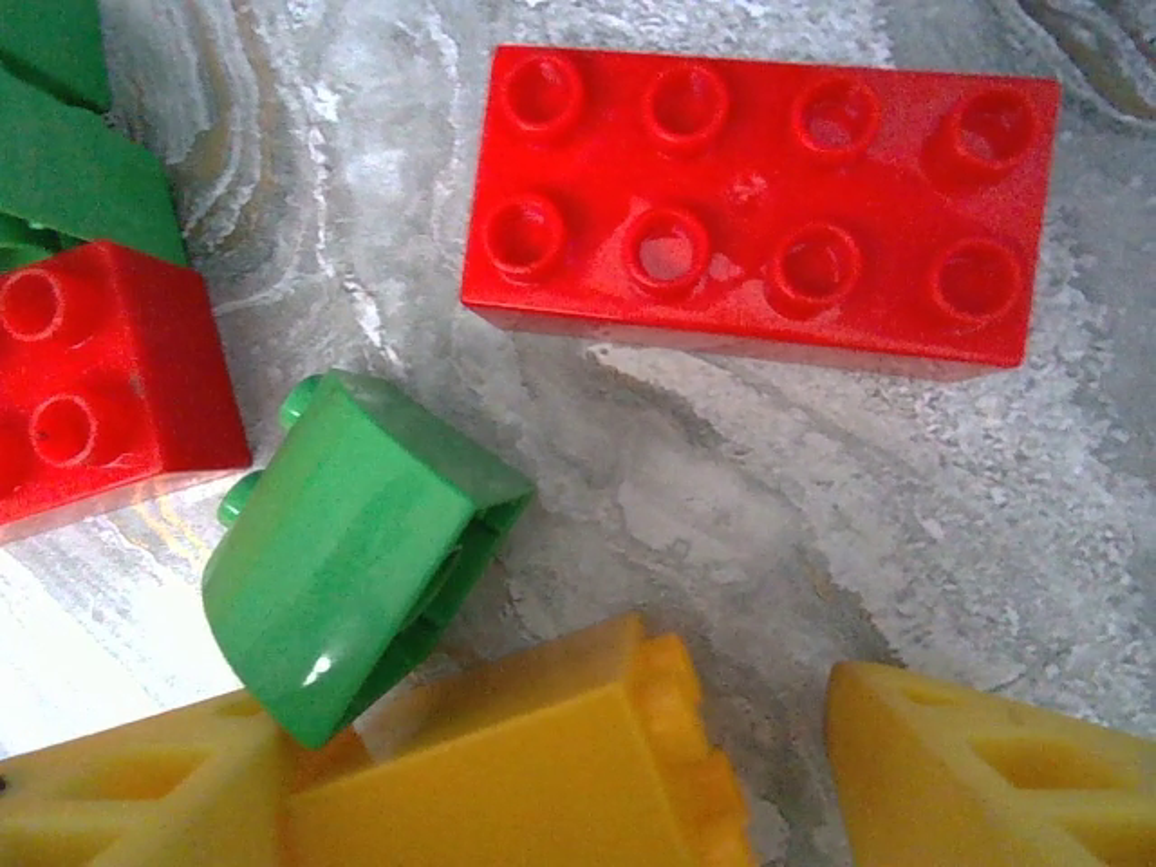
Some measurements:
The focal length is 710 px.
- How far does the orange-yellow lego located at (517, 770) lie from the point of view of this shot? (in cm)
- Its depth is about 6.9 centimeters.
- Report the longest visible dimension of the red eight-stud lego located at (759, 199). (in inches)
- Estimated 2.5 inches.
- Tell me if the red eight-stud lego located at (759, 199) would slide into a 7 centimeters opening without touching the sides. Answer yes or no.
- yes
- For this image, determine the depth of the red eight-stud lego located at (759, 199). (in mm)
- Maybe 79 millimeters.
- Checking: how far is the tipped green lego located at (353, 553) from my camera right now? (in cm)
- It's 7.4 centimeters away.
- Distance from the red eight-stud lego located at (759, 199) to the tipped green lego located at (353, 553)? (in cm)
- About 5.9 centimeters apart.
